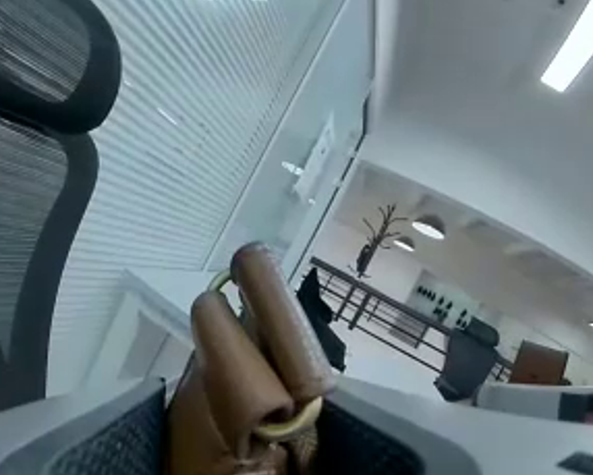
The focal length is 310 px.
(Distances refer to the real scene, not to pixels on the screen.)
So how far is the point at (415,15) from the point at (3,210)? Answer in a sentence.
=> From the point at (415,15) to the point at (3,210) it is 309.5cm.
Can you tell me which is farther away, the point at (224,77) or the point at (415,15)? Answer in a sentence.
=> Between the point at (224,77) and the point at (415,15), the greater distance from the camera belongs to the point at (415,15).
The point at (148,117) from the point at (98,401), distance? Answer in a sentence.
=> The distance separating the point at (148,117) and the point at (98,401) is roughly 62.8cm.
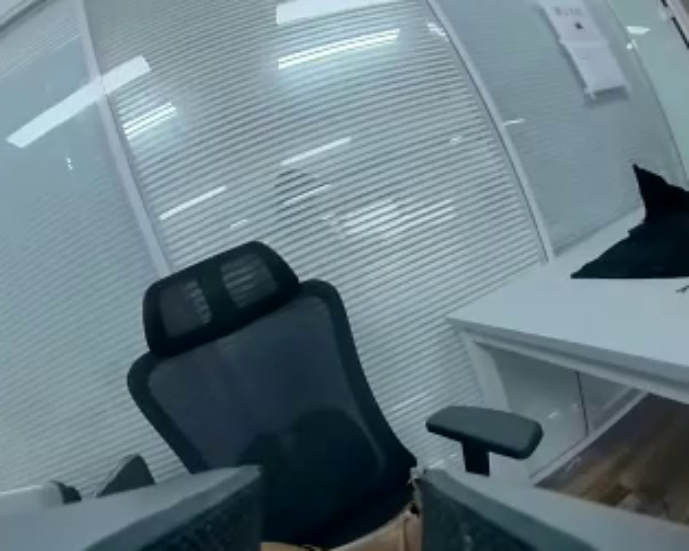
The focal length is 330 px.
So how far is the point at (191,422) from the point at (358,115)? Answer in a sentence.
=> From the point at (191,422) to the point at (358,115) it is 93.2cm.
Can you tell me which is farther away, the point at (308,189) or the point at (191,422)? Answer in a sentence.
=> Between the point at (308,189) and the point at (191,422), the greater distance from the camera belongs to the point at (308,189).
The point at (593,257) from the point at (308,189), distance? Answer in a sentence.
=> The distance separating the point at (593,257) and the point at (308,189) is roughly 83.8cm.
